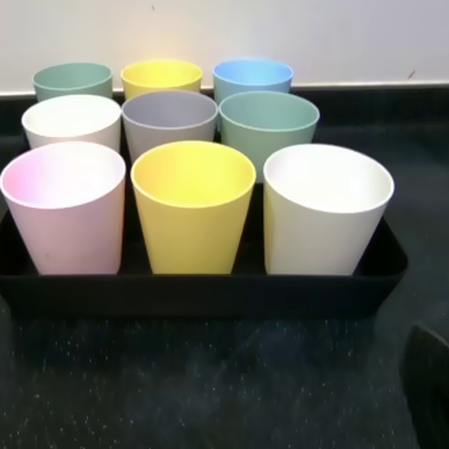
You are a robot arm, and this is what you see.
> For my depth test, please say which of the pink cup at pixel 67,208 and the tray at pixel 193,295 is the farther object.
tray
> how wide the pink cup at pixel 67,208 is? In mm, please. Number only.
66
